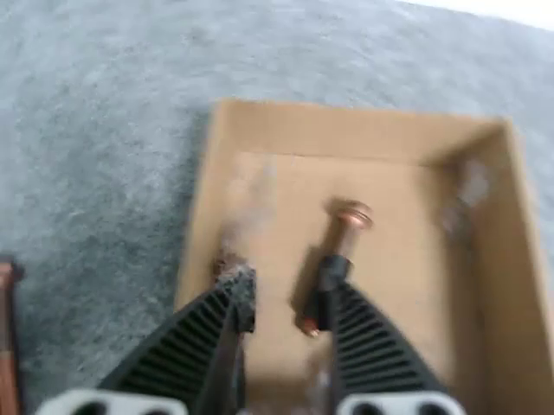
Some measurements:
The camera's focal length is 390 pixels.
### Point (463, 240) or point (24, 379), farther from camera?
point (463, 240)

### What's the camera depth reading for point (406, 273) in millimetres? Number only.
229

### How far apart are point (31, 42) and the box at (347, 130) in real space, point to point in millimetres? Number only.
244

### Estimate the distance from the camera to the box at (347, 130). Answer in millimetres. Number only.
238

### Of point (416, 30) and point (464, 286), which lies nearer to the camera?
point (464, 286)

